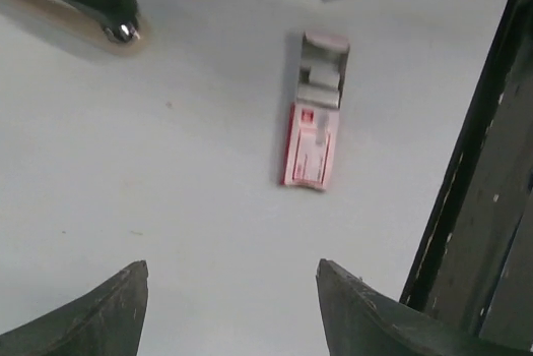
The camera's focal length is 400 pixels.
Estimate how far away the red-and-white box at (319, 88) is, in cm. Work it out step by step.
True size ≈ 12.4 cm
Opposite edges: (305, 186), (327, 35)
Size in pixels = √((327 − 305)² + (186 − 35)²) = 153 px
Depth = focal length × true size / size in pixels = 400 × 12.4 / 153 = 32.4 cm
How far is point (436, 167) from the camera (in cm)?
35.8
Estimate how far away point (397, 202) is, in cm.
35.3
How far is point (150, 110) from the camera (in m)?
0.314
